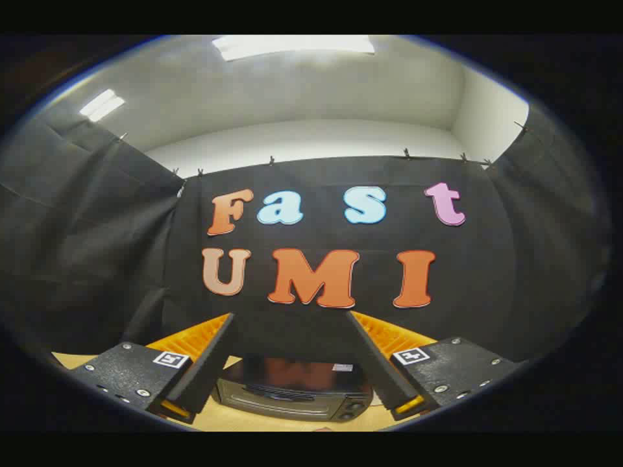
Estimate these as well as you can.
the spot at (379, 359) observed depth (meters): 0.07
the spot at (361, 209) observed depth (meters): 0.89
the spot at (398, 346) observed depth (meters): 0.08
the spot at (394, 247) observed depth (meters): 0.81
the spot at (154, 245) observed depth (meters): 0.62
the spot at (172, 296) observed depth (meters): 0.64
